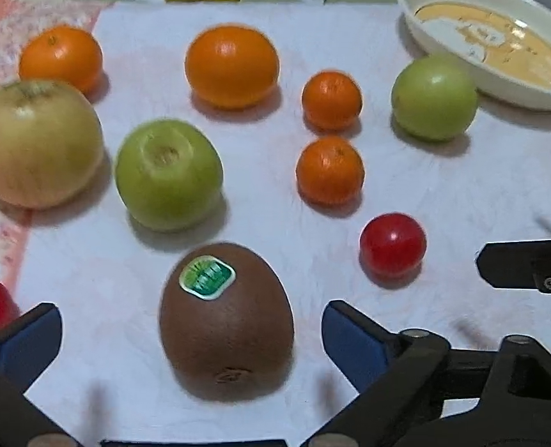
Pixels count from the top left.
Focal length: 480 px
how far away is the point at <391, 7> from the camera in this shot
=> approximately 41.1 centimeters
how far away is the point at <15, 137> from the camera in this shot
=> approximately 20.0 centimeters
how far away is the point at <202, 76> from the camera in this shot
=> approximately 27.3 centimeters
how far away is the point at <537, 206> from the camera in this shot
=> approximately 27.2 centimeters
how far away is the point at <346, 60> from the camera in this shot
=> approximately 34.6 centimeters
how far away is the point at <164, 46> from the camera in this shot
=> approximately 34.2 centimeters
